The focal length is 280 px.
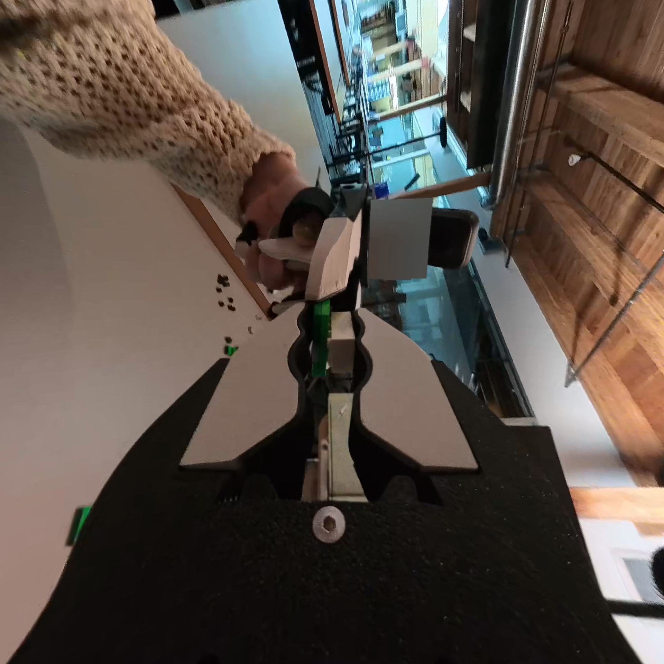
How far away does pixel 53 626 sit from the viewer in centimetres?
4.1

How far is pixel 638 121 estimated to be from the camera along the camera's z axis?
7.863 feet

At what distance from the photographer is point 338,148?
495.2cm

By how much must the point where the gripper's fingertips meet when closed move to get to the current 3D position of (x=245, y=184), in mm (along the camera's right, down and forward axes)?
(-75, -118, 97)

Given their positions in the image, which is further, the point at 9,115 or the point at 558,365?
the point at 558,365

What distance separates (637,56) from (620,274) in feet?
6.728

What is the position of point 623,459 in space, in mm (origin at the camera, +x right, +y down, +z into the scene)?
(3163, 1382, 3020)

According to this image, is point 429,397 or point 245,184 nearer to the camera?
point 429,397

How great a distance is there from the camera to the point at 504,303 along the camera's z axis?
4.654 metres

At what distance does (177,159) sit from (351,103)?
5.809 m

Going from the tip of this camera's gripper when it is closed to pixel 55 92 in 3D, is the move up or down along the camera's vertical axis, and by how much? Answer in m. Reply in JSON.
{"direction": "up", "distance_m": 0.156}

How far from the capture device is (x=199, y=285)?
1.619ft

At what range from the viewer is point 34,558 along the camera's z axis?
0.248m

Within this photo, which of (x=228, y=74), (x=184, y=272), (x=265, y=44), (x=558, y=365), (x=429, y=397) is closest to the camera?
(x=429, y=397)

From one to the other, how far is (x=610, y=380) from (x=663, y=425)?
0.642 meters

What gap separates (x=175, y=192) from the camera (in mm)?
471

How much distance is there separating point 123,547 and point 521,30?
5.165m

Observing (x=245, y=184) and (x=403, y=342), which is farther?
(x=245, y=184)

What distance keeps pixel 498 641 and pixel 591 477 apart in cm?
440.7

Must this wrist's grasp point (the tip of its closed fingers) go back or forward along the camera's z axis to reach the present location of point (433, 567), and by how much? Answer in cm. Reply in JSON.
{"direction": "back", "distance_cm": 9.9}

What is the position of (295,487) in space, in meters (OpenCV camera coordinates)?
(-0.070, 0.296, 0.530)

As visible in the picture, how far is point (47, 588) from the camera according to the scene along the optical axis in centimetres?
25.3

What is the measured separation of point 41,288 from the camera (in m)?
0.278

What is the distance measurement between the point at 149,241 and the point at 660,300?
405.4 centimetres

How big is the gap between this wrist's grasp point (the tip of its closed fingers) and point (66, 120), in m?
0.256

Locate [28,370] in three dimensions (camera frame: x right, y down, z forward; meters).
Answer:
(-0.284, 0.036, 0.261)

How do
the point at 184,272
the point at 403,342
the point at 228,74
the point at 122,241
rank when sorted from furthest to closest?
the point at 228,74 → the point at 184,272 → the point at 122,241 → the point at 403,342
